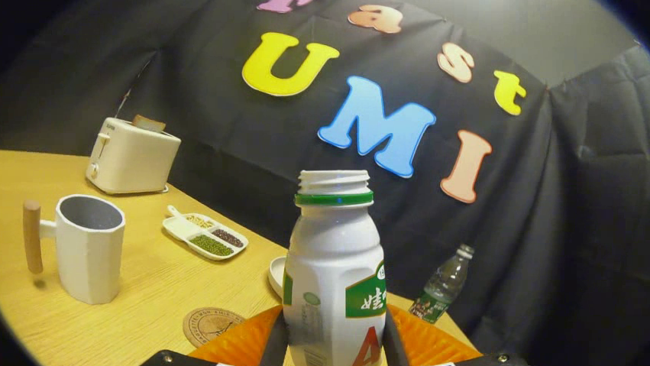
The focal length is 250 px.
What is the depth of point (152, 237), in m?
0.340
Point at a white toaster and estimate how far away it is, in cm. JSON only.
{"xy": [134, 153], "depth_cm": 38.0}
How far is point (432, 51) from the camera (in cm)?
68.0
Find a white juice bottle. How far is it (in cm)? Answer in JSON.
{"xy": [334, 286], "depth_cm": 10.0}
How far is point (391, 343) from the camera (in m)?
0.101
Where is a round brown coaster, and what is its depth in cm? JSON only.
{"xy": [208, 321], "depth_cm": 21.7}
